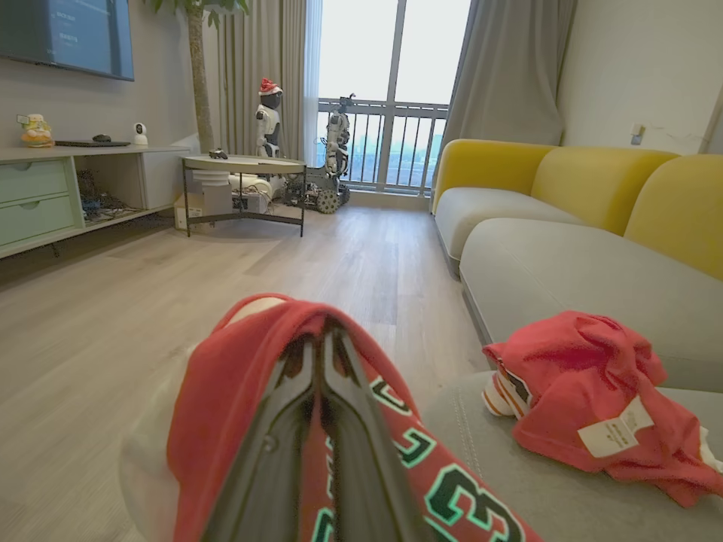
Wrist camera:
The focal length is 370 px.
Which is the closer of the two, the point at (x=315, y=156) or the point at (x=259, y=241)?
Going with the point at (x=259, y=241).
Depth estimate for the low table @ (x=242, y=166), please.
Roughly 2.11 meters.
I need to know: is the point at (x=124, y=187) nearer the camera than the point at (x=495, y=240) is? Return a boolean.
false
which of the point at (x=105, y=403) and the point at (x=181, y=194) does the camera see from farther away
The point at (x=181, y=194) is further.
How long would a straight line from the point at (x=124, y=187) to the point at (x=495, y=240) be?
Around 1.91 meters.
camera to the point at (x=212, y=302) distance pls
It's about 1.39 meters away.
